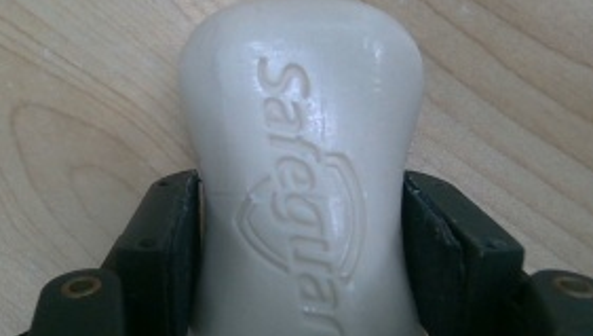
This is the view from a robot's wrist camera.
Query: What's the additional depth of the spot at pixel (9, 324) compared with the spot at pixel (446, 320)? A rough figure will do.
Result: 1 inch
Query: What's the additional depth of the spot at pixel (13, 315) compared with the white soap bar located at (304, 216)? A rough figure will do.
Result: 1 inch
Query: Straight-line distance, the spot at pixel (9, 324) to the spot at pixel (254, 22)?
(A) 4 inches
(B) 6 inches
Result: A
